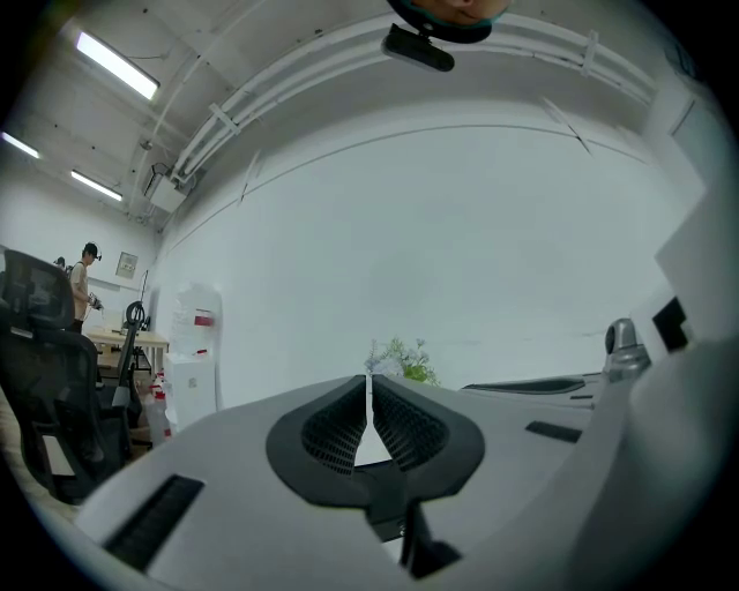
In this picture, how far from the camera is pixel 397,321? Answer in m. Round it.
0.58 m

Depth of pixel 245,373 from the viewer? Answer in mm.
769 mm

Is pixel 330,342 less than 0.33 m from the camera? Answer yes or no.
no

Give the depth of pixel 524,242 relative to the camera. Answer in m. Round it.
0.48 m

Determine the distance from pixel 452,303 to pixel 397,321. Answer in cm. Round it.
19 cm

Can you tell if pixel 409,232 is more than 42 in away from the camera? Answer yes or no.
no

